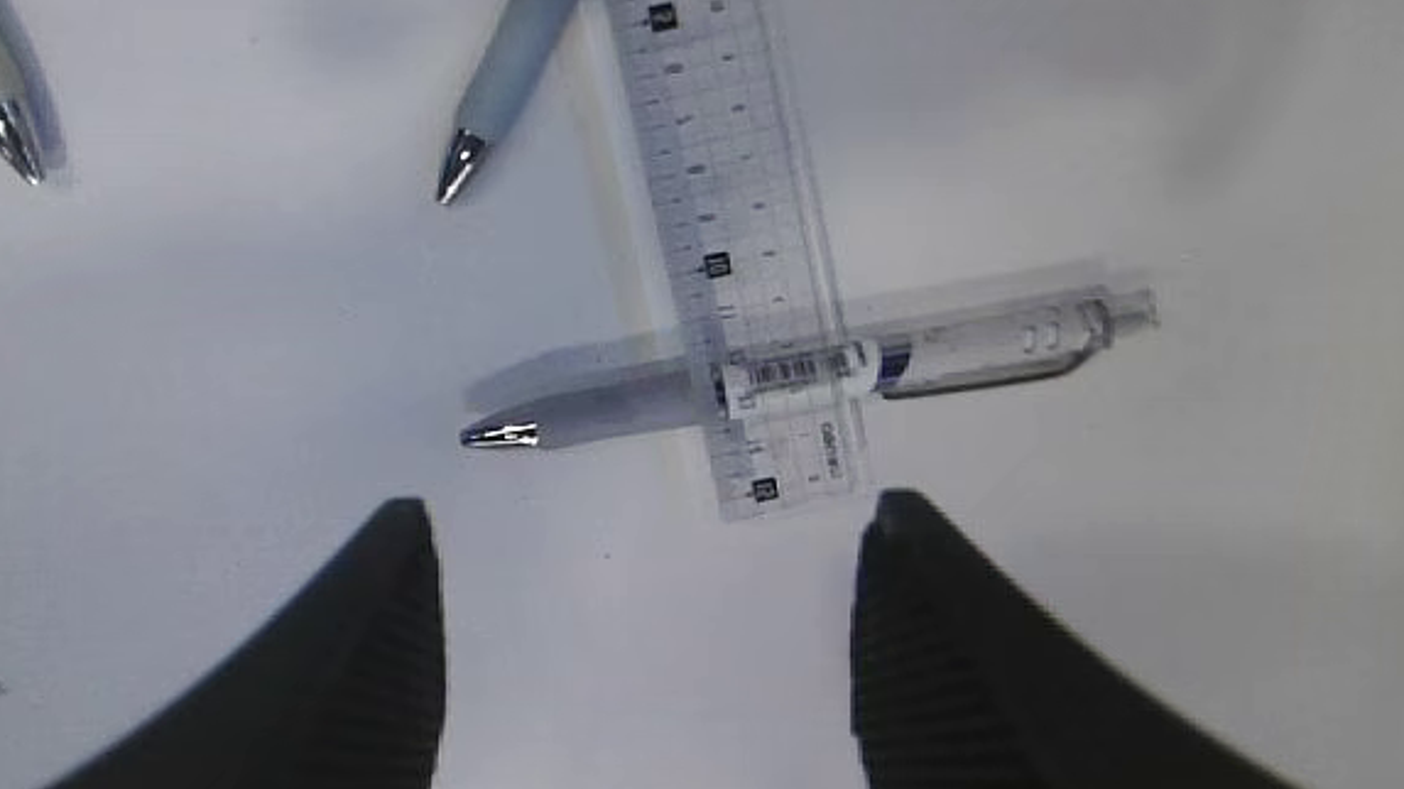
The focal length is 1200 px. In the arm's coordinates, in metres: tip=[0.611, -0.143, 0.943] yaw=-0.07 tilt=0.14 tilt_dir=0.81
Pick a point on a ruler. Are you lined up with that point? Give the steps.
Ruler: pixel (714, 153)
Spot straight below the gripper: (574, 196)
Error right in the picture ≈ 0.027 m
Error up in the picture ≈ 0.010 m
Picture right, in the arm's axes = (cos(yaw), sin(yaw)) = (cos(-0.07), sin(-0.07)) = (0.998, -0.070)
Picture up, in the arm's axes = (-sin(yaw), cos(yaw)) = (0.070, 0.998)
Move = error right × picture right + error up × picture up = 0.027 × (0.998, -0.070) + 0.010 × (0.070, 0.998) = (0.028, 0.008) m
Goal = tip + move = (0.611, -0.143) + (0.028, 0.008) = (0.639, -0.135) m
Distance to move = √(0.028² + 0.008²) = 0.029 m
Lined up (within 0.02 m)? 0.029 ≥ 0.02, so no
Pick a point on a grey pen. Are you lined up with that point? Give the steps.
Grey pen: pixel (601, 403)
Spot straight below the gripper: (574, 196)
Error right in the picture ≈ 0.004 m
Error up in the picture ≈ -0.042 m
Picture right, in the arm's axes = (cos(yaw), sin(yaw)) = (cos(-0.07), sin(-0.07)) = (0.998, -0.070)
Picture up, in the arm's axes = (-sin(yaw), cos(yaw)) = (0.070, 0.998)
Move = error right × picture right + error up × picture up = 0.004 × (0.998, -0.070) + (-0.042) × (0.070, 0.998) = (0.001, -0.042) m
Goal = tip + move = (0.611, -0.143) + (0.001, -0.042) = (0.612, -0.185) m
Distance to move = √(0.001² + (-0.042)²) = 0.042 m
Lined up (within 0.02 m)? 0.042 ≥ 0.02, so no
